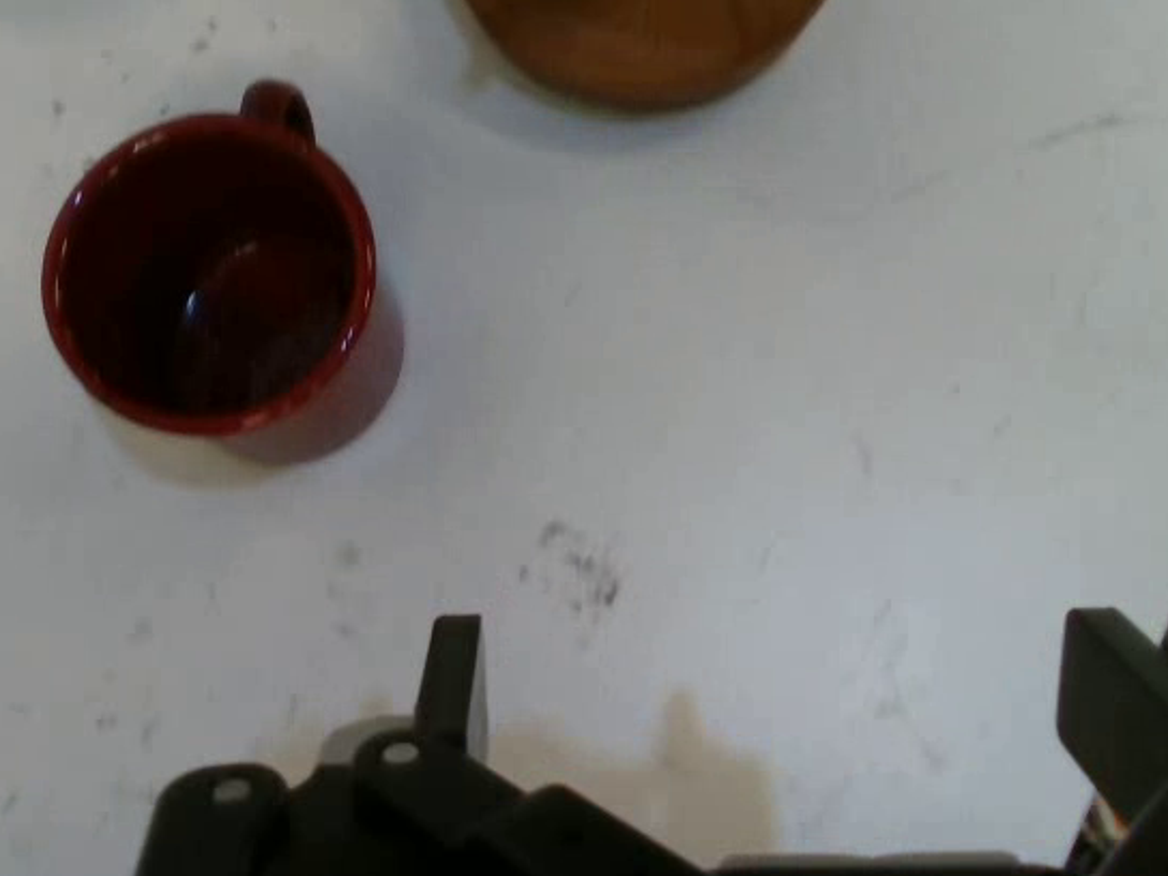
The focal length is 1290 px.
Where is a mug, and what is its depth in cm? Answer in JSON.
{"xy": [213, 256], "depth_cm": 47.5}
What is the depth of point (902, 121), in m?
0.474
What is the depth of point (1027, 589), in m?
0.435
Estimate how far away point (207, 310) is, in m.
0.476
